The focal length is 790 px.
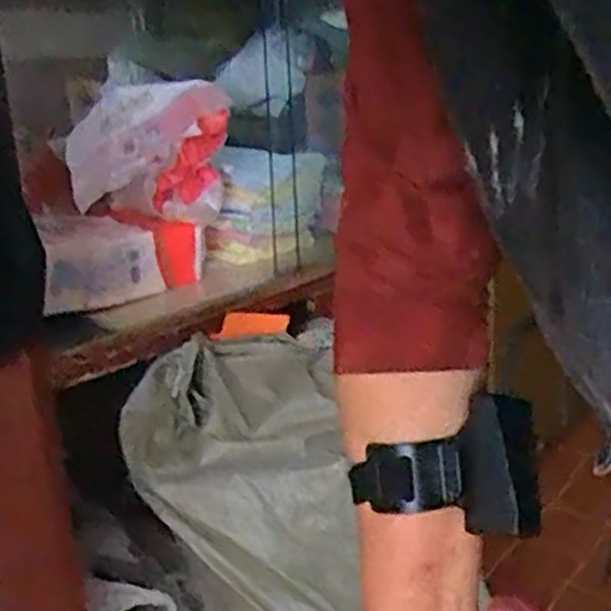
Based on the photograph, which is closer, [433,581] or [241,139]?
[433,581]

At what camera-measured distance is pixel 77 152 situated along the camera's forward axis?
1104 millimetres

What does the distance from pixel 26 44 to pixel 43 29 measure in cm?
6.4

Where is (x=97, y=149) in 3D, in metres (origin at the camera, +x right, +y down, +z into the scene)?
(-0.294, -0.223, 1.126)

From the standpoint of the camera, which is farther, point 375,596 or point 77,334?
point 77,334

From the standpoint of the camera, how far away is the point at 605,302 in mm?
241

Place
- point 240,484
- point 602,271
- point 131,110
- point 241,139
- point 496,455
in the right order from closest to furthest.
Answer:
point 602,271 → point 496,455 → point 240,484 → point 131,110 → point 241,139

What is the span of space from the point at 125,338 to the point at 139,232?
205mm

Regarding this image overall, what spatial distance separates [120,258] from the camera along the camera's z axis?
1.127 metres

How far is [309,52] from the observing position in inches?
55.87

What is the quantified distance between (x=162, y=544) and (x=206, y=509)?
0.366 m

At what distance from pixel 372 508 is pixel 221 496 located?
0.589 metres

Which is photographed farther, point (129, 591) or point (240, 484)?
point (129, 591)

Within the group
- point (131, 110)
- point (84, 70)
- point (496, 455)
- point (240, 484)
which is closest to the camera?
point (496, 455)

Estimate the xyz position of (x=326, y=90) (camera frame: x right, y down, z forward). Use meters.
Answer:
(0.038, -0.394, 1.426)

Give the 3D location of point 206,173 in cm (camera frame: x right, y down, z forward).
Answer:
(-15.5, -20.8, 124.2)

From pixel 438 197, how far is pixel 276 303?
0.822 metres

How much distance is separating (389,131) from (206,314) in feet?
2.507

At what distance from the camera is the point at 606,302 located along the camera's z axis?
0.789 feet

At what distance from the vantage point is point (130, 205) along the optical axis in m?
1.163

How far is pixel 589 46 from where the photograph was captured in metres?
0.175

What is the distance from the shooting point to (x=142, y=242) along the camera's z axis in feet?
3.793

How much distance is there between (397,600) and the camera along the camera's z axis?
403 millimetres
